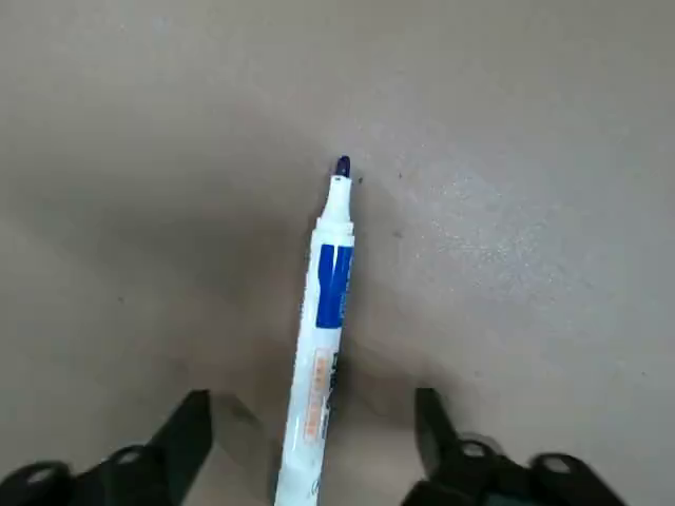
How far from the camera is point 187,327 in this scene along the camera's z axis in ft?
0.49

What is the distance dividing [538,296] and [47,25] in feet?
0.65

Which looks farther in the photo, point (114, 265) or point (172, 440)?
point (114, 265)

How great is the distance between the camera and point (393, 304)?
0.485ft

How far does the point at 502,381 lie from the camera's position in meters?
0.15

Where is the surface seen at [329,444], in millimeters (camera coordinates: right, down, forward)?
(-3, 71, 153)

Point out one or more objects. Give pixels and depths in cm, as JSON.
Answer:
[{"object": "marker", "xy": [321, 348], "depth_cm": 13.9}]

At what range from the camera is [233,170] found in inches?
5.73

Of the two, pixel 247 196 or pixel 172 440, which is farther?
pixel 247 196

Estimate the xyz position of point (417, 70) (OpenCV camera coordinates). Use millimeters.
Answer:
(27, -64, 141)

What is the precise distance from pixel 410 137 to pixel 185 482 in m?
0.13

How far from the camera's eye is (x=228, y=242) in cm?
14.8

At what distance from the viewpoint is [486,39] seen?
0.14 metres

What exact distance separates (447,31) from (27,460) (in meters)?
0.22

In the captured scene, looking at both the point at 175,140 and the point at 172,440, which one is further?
the point at 175,140

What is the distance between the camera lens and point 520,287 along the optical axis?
5.75 inches

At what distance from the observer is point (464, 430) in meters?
0.15

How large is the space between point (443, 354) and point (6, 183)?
0.17 meters
